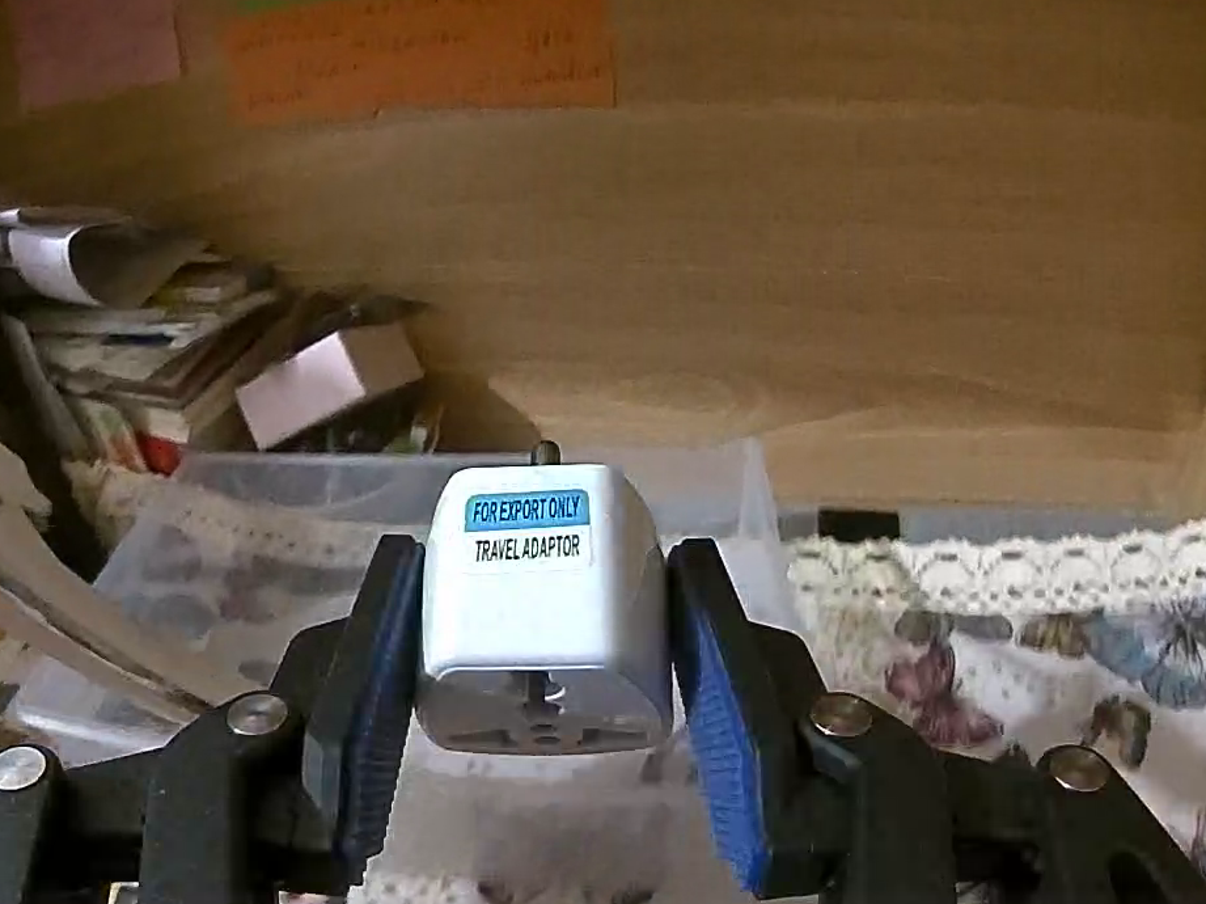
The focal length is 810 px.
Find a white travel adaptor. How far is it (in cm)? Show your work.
Location: (544, 565)
Opposite edges: (423, 609), (665, 609)
Apparent size = 665 − 423 = 242 px
True size ≈ 3.0 cm
Depth = focal length × true size ÷ apparent size = 810 × 3.0 ÷ 242 = 10.0 cm
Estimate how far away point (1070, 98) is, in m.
0.29
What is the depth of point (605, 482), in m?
0.10
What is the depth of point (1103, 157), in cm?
29.4
